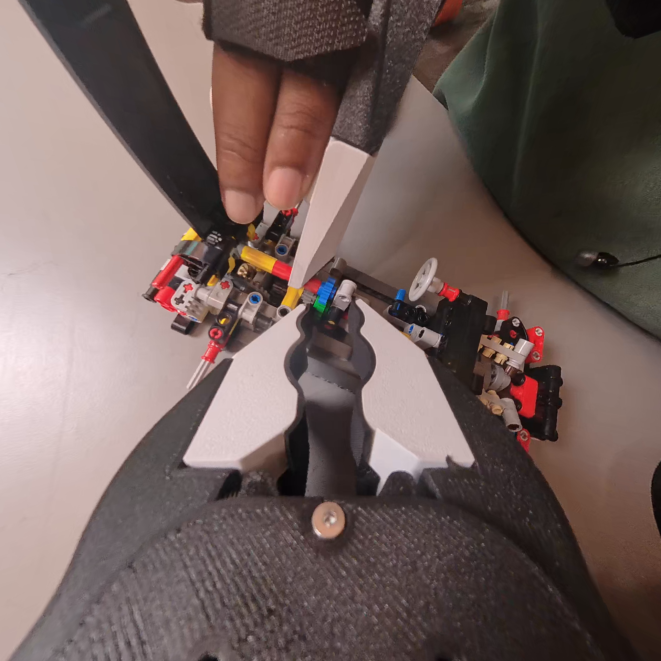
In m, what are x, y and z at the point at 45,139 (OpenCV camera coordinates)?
(-0.175, -0.118, 0.171)

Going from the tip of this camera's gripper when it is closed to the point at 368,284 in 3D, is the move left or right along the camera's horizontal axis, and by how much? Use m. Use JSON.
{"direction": "right", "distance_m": 0.023}

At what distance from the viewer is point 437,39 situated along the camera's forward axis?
1.56 metres

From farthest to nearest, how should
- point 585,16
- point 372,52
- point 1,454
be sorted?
point 585,16, point 1,454, point 372,52

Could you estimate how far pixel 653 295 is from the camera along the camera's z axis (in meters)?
0.20

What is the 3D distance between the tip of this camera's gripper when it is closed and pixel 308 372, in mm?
42

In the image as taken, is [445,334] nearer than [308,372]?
Yes

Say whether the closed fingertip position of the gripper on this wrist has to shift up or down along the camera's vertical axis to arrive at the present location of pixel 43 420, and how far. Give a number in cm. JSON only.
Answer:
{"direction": "down", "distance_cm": 5.7}

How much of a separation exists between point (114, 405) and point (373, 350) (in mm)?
132

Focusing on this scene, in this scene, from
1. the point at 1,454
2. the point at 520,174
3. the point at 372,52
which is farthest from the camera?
the point at 520,174

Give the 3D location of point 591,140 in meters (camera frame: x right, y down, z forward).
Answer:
(0.168, -0.123, 0.179)

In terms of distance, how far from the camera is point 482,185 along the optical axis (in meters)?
0.24

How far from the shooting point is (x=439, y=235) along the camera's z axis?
21.4cm

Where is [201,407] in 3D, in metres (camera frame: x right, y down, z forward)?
(-0.036, 0.021, 0.077)

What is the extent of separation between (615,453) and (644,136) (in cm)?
20.0

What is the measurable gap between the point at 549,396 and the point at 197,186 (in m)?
0.20

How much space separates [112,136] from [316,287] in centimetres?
17.7

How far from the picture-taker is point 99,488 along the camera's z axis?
127 millimetres

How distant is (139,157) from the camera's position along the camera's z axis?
8.4 cm

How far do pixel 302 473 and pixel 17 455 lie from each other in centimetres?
12.9

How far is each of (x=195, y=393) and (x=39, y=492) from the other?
0.366 ft

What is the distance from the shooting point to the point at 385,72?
0.07 m

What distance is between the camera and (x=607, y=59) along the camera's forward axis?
157 millimetres

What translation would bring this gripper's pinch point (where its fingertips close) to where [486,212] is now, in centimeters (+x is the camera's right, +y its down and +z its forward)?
(13.0, -8.4, 7.9)

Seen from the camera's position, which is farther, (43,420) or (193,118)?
(193,118)

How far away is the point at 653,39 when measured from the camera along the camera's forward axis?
0.14 metres

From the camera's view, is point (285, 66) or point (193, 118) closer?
point (285, 66)
